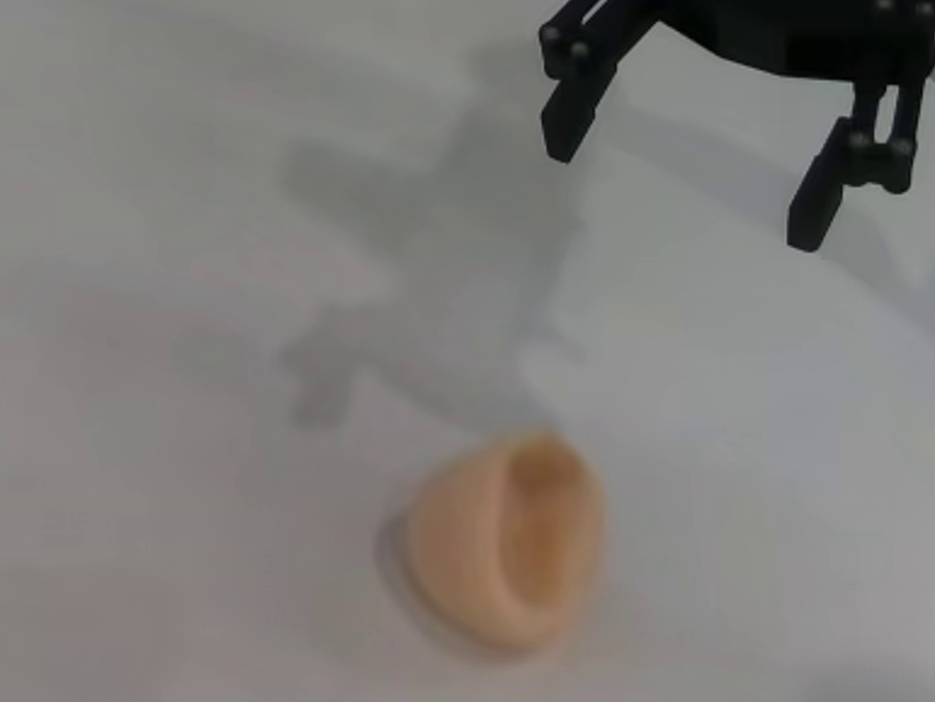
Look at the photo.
how wide is the pastry, more than 10 cm? Yes or no? no
